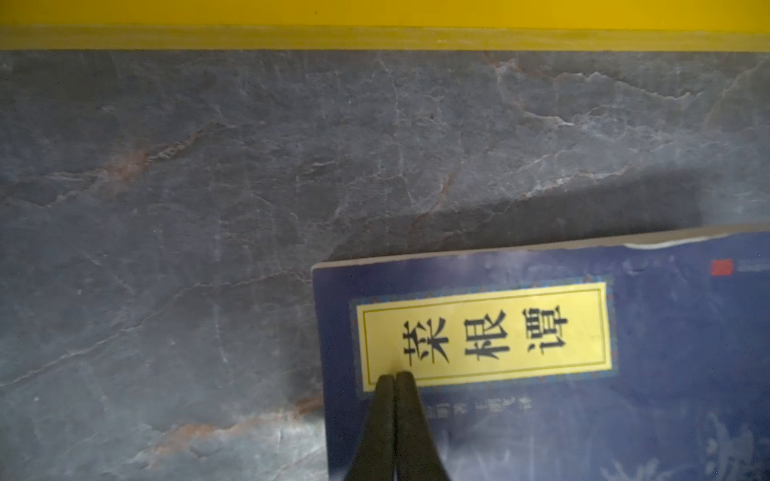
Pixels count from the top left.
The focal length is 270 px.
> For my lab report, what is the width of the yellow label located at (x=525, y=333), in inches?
Somewhere near 1.2 inches.
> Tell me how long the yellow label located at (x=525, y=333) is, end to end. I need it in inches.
It's 3.8 inches long.
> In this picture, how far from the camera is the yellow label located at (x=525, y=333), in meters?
Its depth is about 0.104 meters.
